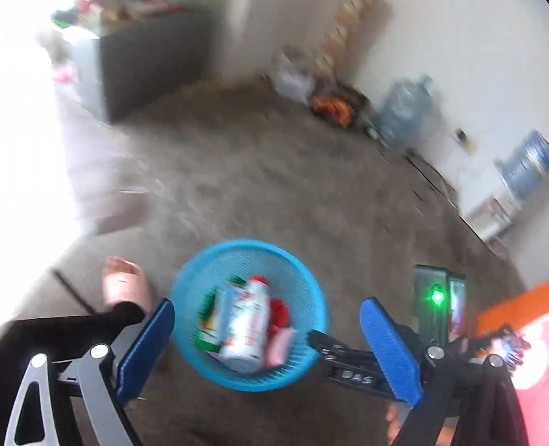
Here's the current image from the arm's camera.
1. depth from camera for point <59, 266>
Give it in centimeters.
Around 50.8 centimeters.
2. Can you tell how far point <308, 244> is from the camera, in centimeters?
I'd estimate 78.1 centimeters.
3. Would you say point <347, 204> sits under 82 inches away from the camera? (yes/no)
yes
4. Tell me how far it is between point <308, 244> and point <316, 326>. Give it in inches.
approx 14.8 inches
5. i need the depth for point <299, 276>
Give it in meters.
Point <299, 276> sits about 0.494 meters away.
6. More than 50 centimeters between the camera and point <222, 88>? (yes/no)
yes
